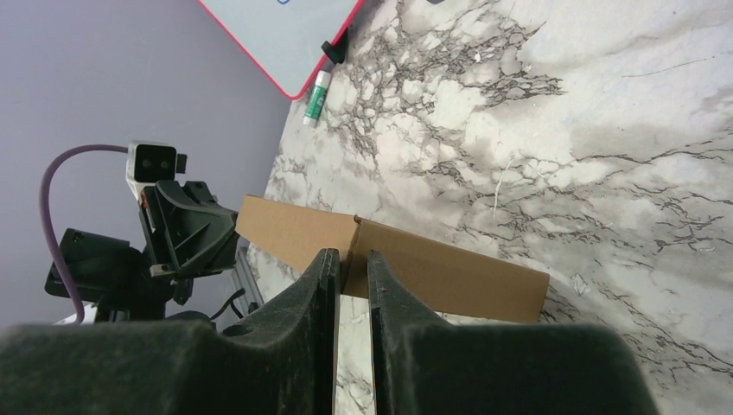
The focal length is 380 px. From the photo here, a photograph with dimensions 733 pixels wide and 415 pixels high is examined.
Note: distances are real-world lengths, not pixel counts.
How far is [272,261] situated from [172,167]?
25.2cm

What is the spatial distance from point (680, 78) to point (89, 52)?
0.737m

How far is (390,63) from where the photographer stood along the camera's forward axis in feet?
1.356

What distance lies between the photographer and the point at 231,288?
0.805 meters

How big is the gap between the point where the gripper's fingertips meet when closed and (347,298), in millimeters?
256

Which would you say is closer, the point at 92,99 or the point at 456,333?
the point at 456,333

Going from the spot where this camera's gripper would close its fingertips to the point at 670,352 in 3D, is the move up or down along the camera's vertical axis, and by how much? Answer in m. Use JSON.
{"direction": "down", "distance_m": 0.043}

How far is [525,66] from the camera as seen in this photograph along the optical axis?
25.8 cm

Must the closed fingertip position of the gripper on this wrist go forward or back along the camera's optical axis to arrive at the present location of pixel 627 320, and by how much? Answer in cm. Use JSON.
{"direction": "forward", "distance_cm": 2.8}

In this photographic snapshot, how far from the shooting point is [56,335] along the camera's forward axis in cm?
3.4

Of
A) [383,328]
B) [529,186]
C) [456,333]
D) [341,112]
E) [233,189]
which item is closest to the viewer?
[456,333]

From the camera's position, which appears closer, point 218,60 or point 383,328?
point 383,328

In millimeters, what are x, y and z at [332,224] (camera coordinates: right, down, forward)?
(-16, 6, 163)

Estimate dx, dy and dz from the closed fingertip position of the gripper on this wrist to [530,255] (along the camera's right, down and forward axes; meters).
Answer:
(0.103, 0.009, 0.077)

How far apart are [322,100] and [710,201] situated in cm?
47.7

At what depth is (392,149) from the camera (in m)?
0.378

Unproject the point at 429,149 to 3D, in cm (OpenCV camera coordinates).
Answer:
(5.3, -5.3, 32.8)

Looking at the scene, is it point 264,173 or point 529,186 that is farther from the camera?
point 264,173

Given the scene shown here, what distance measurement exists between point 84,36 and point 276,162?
0.347 meters

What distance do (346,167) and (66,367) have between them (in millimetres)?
428

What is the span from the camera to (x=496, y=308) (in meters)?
0.190

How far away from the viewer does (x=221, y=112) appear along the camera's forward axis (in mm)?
696

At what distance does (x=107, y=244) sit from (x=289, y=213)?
0.287m

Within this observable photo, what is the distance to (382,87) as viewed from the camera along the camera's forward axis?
0.418 m

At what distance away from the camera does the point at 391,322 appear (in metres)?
0.077

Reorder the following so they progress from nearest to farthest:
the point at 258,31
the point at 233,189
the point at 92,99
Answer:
the point at 258,31, the point at 92,99, the point at 233,189

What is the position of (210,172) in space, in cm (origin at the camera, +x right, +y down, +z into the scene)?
(-30.6, -7.2, 72.2)
